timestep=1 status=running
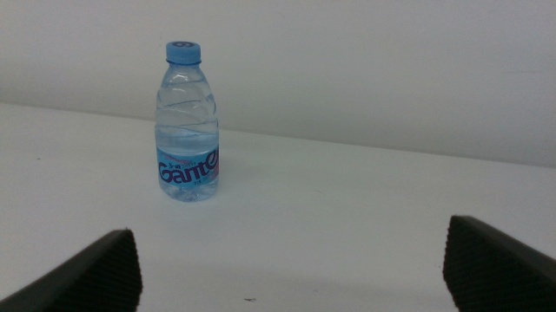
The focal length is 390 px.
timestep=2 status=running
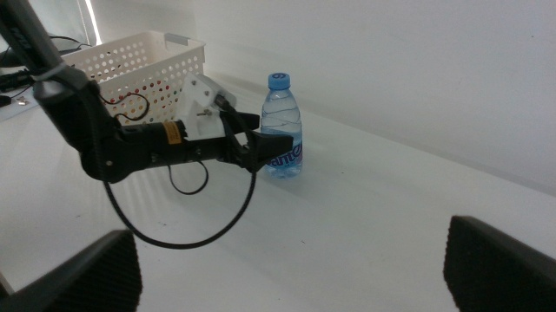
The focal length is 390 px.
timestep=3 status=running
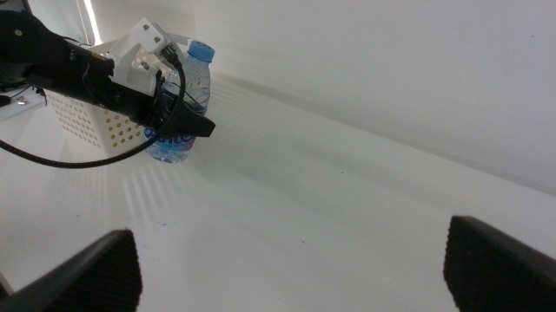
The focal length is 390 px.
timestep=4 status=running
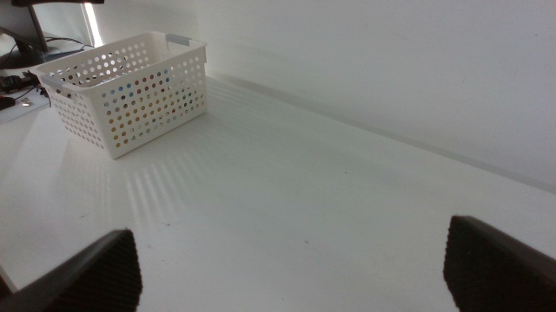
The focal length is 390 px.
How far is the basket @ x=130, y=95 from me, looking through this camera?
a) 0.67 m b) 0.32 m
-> a
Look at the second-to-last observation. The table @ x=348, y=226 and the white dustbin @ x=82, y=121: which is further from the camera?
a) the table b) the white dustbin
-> b
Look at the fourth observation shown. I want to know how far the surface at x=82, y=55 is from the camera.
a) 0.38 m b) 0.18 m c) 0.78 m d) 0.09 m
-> c
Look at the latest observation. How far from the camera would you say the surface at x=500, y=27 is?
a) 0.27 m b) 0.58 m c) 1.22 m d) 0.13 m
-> b
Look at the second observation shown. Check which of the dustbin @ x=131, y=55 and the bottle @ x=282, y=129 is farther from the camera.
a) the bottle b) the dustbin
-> b
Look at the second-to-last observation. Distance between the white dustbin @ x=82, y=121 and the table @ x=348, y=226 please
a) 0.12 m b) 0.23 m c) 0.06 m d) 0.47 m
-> d
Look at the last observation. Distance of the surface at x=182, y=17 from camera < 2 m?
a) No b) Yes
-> b
